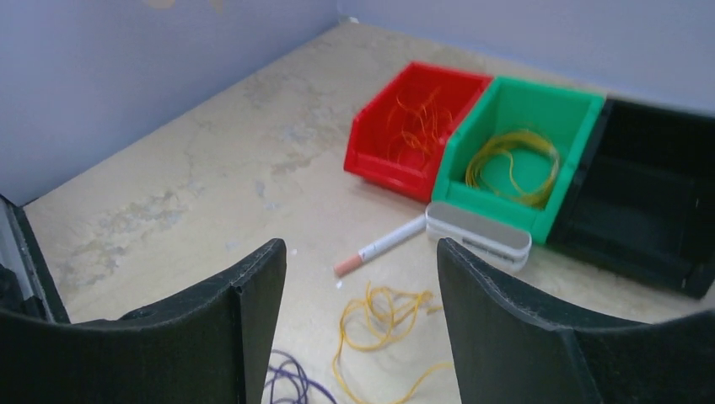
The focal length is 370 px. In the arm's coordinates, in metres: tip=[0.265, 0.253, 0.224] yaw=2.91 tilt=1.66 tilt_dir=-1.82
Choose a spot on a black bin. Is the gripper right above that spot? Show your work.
Black bin: at (634, 225)
Where the gripper would land: (403, 401)
Gap right in the image ≈ 0.249 m
Gap up in the image ≈ 0.152 m
Image right, in the arm's axes = (cos(yaw), sin(yaw)) = (cos(2.91), sin(2.91)) = (-0.973, 0.230)
Image up, in the arm's axes = (-sin(yaw), cos(yaw)) = (-0.230, -0.973)
Move = gap right · image right + gap up · image up = 0.249 · (-0.973, 0.230) + 0.152 · (-0.230, -0.973) = (-0.277, -0.091) m
Target = tip + move = (0.265, 0.253) + (-0.277, -0.091) = (-0.012, 0.162) m
Distance to move = √((-0.277)² + (-0.091)²) = 0.292 m
Lined up (within 0.02 m)? 0.292 ≥ 0.02, so no
